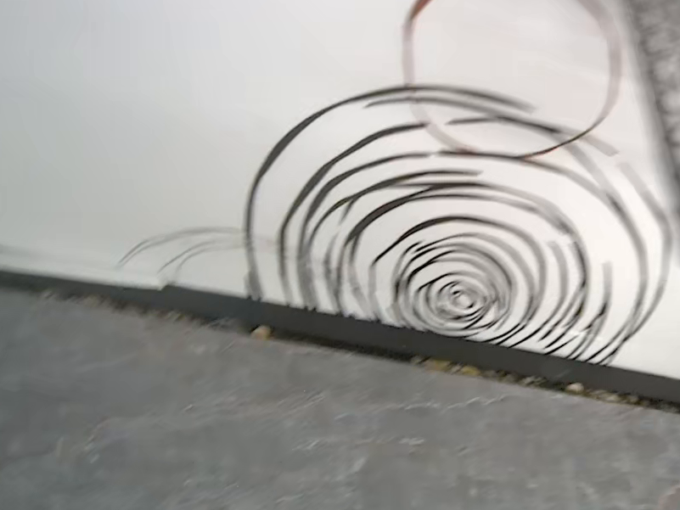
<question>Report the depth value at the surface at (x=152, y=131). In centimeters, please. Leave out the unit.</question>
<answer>39.1</answer>
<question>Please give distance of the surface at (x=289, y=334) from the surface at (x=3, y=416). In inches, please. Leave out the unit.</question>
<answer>6.6</answer>
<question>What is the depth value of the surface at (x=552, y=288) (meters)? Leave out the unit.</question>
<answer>0.417</answer>
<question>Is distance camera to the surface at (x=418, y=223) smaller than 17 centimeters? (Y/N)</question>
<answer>N</answer>
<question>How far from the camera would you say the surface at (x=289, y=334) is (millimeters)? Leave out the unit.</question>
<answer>454</answer>
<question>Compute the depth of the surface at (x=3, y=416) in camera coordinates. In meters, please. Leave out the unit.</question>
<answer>0.393</answer>
